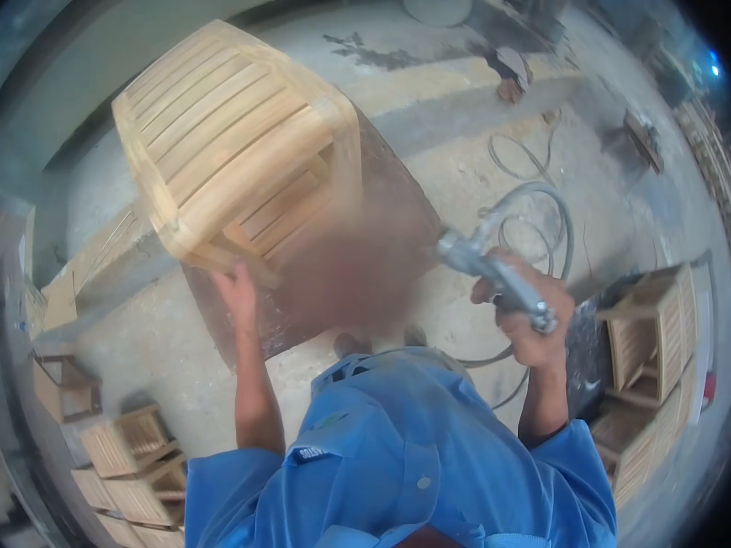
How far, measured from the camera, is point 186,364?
52.48 inches

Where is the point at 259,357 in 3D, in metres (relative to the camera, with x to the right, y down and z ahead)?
(-0.173, 0.137, 0.424)

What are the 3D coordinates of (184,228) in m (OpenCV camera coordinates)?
(-0.217, -0.056, 0.286)

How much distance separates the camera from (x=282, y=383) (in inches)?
51.72

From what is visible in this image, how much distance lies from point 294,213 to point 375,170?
0.943 feet

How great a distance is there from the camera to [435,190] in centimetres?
146.5

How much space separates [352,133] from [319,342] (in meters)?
1.125

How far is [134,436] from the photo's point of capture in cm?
114.4

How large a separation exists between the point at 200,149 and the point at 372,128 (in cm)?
62.8

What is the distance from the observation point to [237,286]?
425 mm

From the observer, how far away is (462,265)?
0.221m

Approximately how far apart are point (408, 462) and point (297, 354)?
1.198 m

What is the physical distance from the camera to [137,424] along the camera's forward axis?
3.700 feet

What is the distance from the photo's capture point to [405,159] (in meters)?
1.405

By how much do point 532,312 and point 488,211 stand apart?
0.316ft

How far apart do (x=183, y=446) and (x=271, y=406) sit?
1503mm

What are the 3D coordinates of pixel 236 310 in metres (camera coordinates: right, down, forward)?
(-0.209, 0.060, 0.420)

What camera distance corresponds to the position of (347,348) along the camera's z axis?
1.313m
